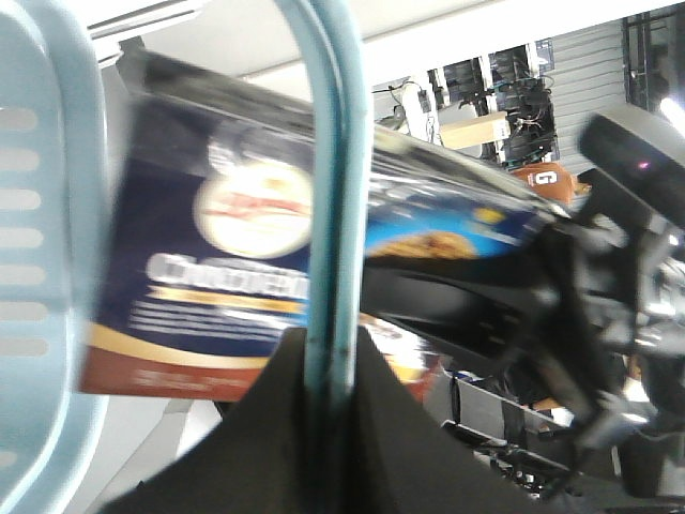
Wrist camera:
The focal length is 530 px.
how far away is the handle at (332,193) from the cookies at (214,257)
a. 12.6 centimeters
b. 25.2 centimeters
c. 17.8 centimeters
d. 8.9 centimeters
d
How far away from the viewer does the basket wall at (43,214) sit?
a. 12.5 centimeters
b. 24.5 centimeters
b
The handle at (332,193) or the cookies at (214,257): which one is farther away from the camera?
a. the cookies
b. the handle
a
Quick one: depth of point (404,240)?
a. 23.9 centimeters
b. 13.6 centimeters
a
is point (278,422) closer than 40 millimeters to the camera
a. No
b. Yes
a
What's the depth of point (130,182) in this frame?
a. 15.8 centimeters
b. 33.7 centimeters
a
